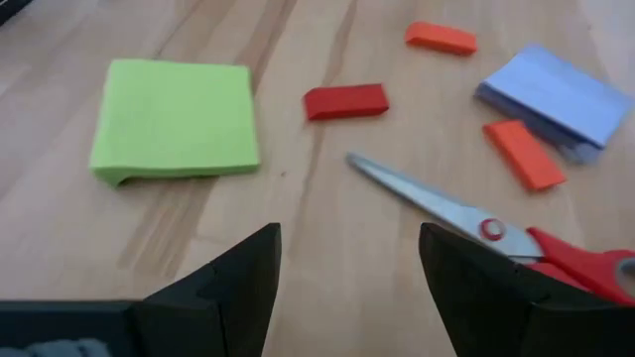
(1) For this frame, decide whether the end effector is aligned with the red block at pixel (353, 100) to within 5 cm.
1: Yes
2: No
Solution: 1: Yes
(2) Using the camera on the wrist, should the hand be nudged up or down to point right at the red-handled scissors?
1: down
2: up
Solution: 1: down
(3) How much further along its pointing direction must the tool tip go to reach the level of the red-handled scissors?
1: 2.2 cm
2: 3.9 cm
Solution: 1: 2.2 cm
(4) If the end effector wanted to touch the orange block at pixel (537, 170), how should it shift along each of its own axes?
1: 10.8 cm right, 0.1 cm up, 6.8 cm forward
2: 10.8 cm left, 0.1 cm up, 6.8 cm forward
Solution: 1: 10.8 cm right, 0.1 cm up, 6.8 cm forward
(5) How far ahead of the fingertips is the red block at pixel (353, 100), measured along the gripper's pointing direction?
1: 25.0 cm
2: 15.7 cm
3: 9.9 cm
4: 6.2 cm
Solution: 3: 9.9 cm
